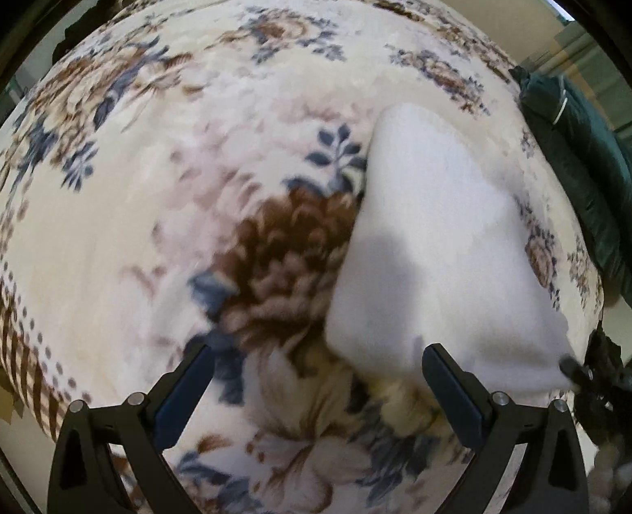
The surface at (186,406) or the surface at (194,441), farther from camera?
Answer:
The surface at (194,441)
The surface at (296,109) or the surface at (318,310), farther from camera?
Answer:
The surface at (296,109)
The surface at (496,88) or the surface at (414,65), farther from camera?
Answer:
The surface at (496,88)
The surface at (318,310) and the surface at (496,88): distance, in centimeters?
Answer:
~75.5 centimeters
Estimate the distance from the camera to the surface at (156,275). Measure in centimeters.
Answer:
~15.4 centimeters
